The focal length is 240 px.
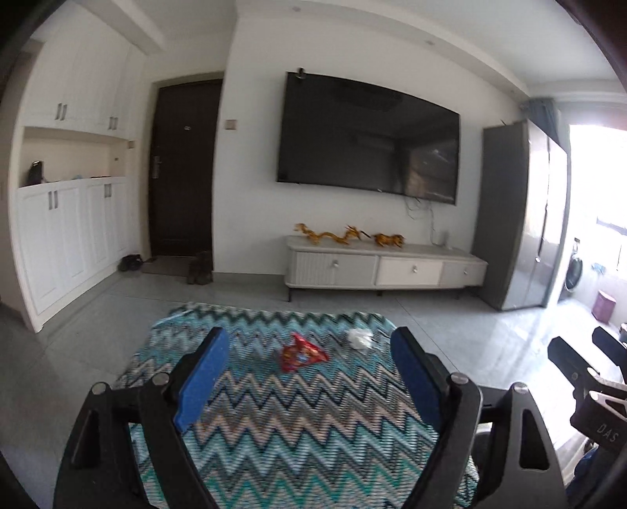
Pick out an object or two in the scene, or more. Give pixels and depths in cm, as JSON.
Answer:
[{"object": "zigzag-woven cloth", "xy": [274, 410], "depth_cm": 33.3}, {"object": "white crumpled tissue", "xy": [361, 337], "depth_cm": 50.3}, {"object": "crinkled red wrapper", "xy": [299, 352], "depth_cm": 42.8}]

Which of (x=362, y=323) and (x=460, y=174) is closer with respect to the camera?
(x=362, y=323)

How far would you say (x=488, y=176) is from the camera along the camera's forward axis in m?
1.73

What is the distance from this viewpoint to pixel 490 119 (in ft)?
5.34

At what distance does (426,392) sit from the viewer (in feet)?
0.25

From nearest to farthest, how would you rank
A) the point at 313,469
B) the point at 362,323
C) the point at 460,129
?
1. the point at 313,469
2. the point at 362,323
3. the point at 460,129

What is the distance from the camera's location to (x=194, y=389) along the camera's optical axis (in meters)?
0.08

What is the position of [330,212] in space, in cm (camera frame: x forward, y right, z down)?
(178.2, 15.0, -38.5)

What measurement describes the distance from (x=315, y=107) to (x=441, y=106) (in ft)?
3.69

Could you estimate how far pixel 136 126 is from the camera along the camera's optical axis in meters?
1.69

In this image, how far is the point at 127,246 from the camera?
2000 millimetres

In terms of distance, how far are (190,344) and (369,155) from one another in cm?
169.0

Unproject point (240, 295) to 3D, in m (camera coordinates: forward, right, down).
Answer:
(1.716, -0.514, 0.232)

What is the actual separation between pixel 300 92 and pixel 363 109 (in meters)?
0.48

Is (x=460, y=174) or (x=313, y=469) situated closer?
(x=313, y=469)

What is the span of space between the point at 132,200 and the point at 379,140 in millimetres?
2419

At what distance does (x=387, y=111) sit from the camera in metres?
1.52

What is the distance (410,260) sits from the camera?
5.569 feet
